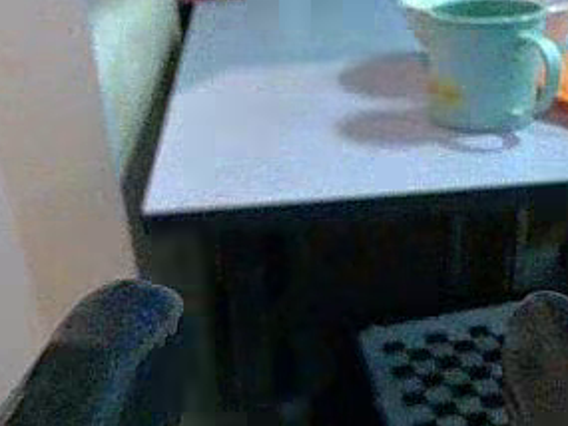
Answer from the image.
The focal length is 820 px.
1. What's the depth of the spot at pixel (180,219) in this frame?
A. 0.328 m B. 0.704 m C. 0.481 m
C
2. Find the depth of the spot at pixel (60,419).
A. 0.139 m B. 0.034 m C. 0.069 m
C
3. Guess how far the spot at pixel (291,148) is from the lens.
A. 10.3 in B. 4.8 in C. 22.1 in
C
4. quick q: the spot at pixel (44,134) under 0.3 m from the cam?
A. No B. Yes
A
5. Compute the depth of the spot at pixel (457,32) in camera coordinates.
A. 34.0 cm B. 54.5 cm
B
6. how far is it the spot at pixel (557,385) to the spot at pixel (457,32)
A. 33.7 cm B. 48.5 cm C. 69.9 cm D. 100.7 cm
B
